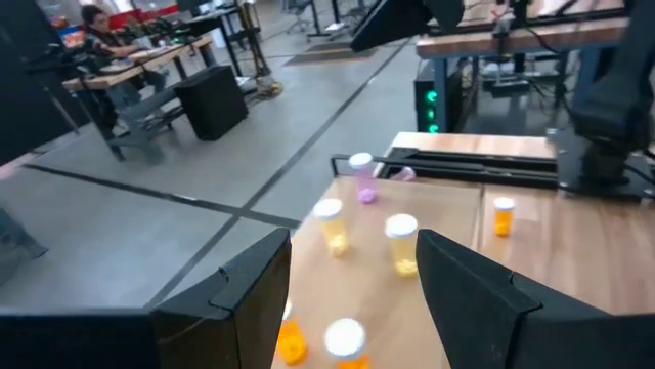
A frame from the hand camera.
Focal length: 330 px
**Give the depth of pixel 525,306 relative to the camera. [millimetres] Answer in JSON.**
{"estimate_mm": 61}

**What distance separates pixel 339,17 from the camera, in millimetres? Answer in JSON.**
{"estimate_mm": 5508}

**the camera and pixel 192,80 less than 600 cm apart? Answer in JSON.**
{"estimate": true}

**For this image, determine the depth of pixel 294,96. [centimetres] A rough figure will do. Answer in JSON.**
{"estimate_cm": 369}

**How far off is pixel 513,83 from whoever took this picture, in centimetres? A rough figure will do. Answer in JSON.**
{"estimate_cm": 219}

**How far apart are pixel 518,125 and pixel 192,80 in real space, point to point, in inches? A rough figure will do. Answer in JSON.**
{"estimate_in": 107}

